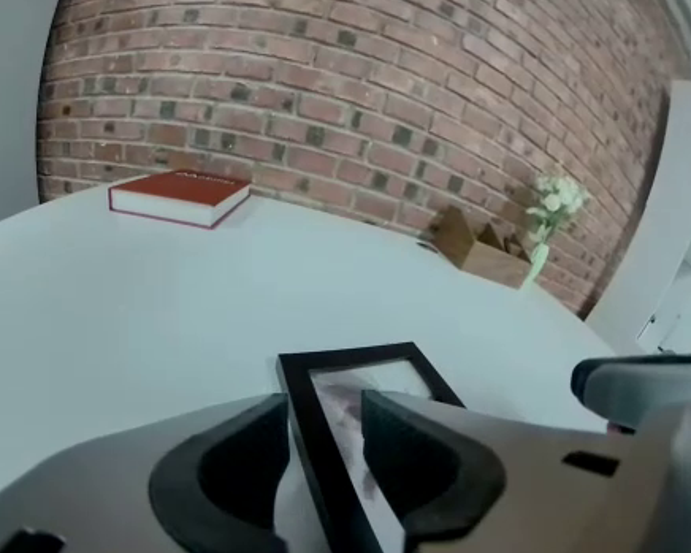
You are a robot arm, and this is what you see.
Which is at a greater distance from the camera, point [146, 284] or point [232, 436]? Point [146, 284].
How far is point [219, 436] from where the picture was taken (inches)? Roughly 2.4 inches.
What's the distance from my viewpoint to point [501, 219] (inches)? Roughly 25.0 inches.
From where this photo was taken, how far away is point [309, 480] (inches)? Roughly 3.3 inches.
How far is point [271, 343] from point [501, 219] (inches)? Roughly 28.7 inches.
Point [232, 436] and point [219, 436]: distance (inches)? Roughly 0.2 inches.
Not the pixel distance, the real one: how far is point [309, 480] from point [260, 140] (inches)? Roughly 22.9 inches.
